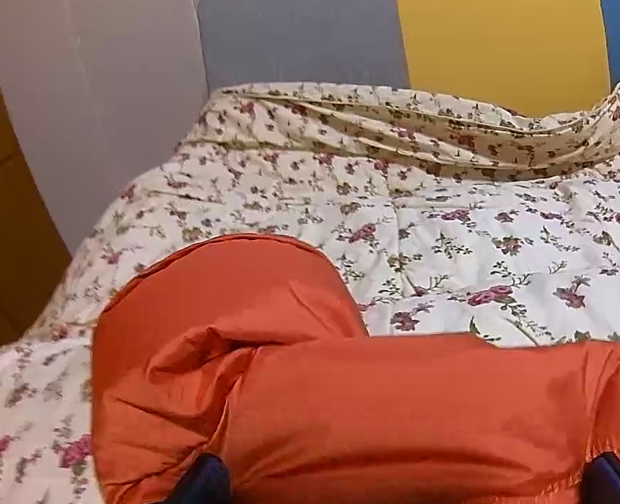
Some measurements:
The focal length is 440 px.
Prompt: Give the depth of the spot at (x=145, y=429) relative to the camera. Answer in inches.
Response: About 4.7 in.

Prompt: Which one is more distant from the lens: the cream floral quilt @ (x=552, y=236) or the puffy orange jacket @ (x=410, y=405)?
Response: My answer is the cream floral quilt.

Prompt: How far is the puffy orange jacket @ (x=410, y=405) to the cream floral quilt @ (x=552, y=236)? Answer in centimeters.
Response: It comes to 32.9 cm.

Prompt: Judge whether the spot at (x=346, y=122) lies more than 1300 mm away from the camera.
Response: No

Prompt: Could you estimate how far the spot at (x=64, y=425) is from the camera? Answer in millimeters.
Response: 242 mm or so.

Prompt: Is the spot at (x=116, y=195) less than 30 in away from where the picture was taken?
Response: No

